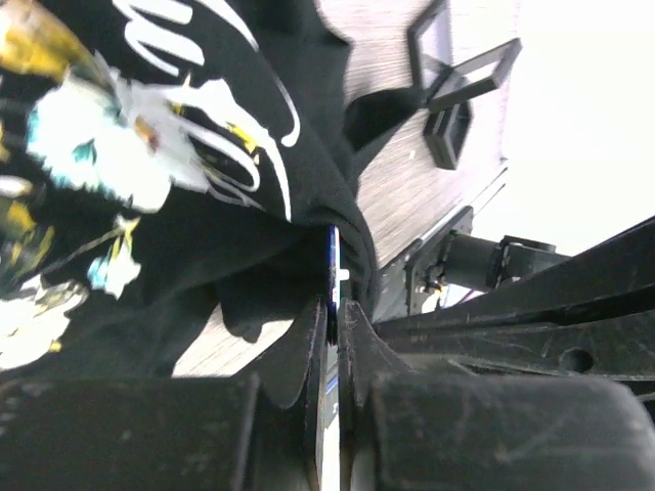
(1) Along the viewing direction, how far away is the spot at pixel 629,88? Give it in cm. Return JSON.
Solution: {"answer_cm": 61.0}
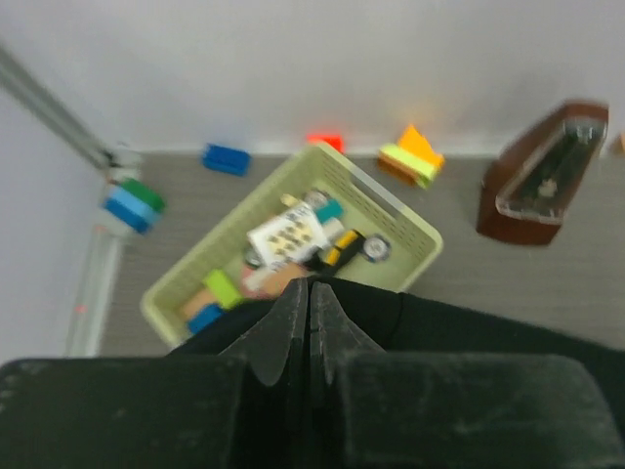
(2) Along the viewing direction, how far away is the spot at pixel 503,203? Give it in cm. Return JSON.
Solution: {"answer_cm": 48.7}
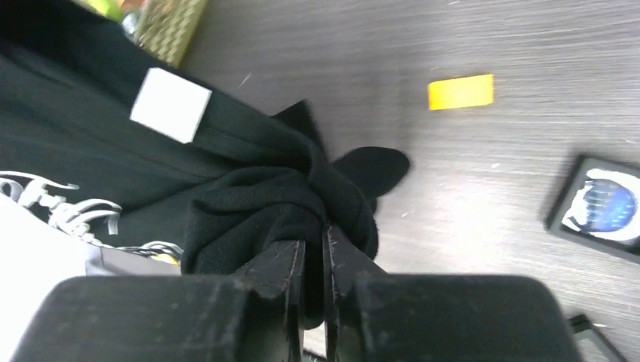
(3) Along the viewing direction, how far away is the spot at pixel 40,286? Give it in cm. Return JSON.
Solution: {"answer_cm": 67.8}
